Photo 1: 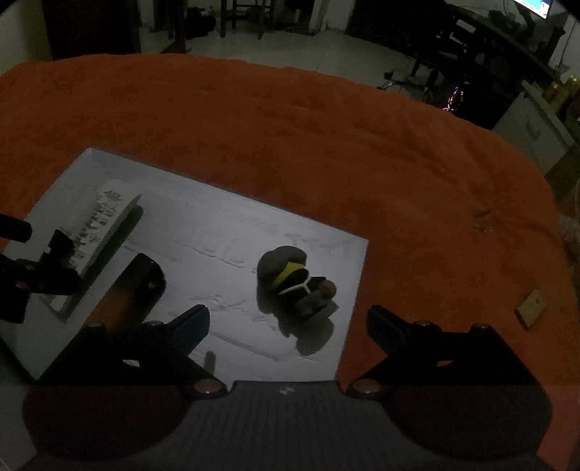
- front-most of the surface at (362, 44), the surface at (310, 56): the surface at (310, 56)
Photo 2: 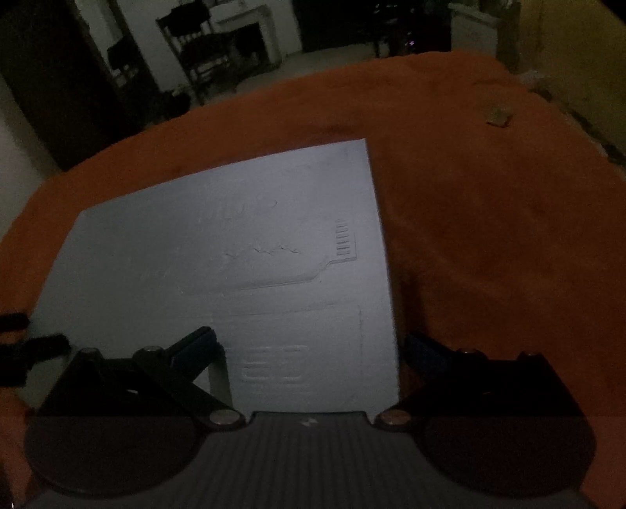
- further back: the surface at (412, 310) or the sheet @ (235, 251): the surface at (412, 310)
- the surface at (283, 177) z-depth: 0.6 ft
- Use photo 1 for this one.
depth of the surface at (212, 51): 4.8 ft
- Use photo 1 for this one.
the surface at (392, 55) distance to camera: 6.1 ft
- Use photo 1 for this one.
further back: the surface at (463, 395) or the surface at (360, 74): the surface at (360, 74)
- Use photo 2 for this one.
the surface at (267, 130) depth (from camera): 1.6 ft
